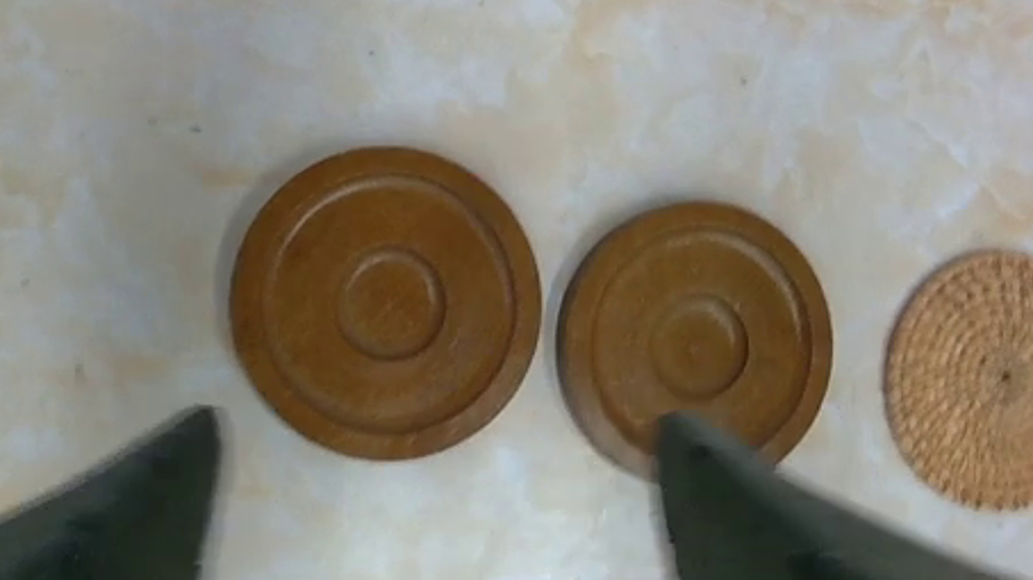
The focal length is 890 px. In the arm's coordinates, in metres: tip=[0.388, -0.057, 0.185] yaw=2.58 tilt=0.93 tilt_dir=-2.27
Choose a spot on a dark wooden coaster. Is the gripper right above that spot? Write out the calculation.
Dark wooden coaster: pixel (383, 290)
Spot straight below the gripper: (357, 396)
Error right in the image ≈ 0.008 m
Error up in the image ≈ 0.037 m
Image right, in the arm's axes = (cos(yaw), sin(yaw)) = (cos(2.58), sin(2.58)) = (-0.846, 0.533)
Image up, in the arm's axes = (-sin(yaw), cos(yaw)) = (-0.533, -0.846)
Move = error right * image right + error up * image up = 0.008 * (-0.846, 0.533) + 0.037 * (-0.533, -0.846) = (-0.026, -0.027) m
Goal = tip + move = (0.388, -0.057) + (-0.026, -0.027) = (0.362, -0.084) m
Distance to move = sqrt((-0.026)^2 + (-0.027)^2) = 0.037 m
Lined up (within 0.02 m)? 0.037 >= 0.02, so no
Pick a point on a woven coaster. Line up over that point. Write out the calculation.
Woven coaster: pixel (1000, 353)
Spot straight below the gripper: (357, 396)
Error right in the image ≈ 0.265 m
Error up in the image ≈ 0.014 m
Image right, in the arm's axes = (cos(yaw), sin(yaw)) = (cos(2.58), sin(2.58)) = (-0.846, 0.533)
Image up, in the arm's axes = (-sin(yaw), cos(yaw)) = (-0.533, -0.846)
Move = error right * image right + error up * image up = 0.265 * (-0.846, 0.533) + 0.014 * (-0.533, -0.846) = (-0.232, 0.129) m
Goal = tip + move = (0.388, -0.057) + (-0.232, 0.129) = (0.156, 0.072) m
Distance to move = sqrt((-0.232)^2 + 0.129^2) = 0.265 m
Lined up before the move (within 0.02 m)? 0.265 >= 0.02, so no
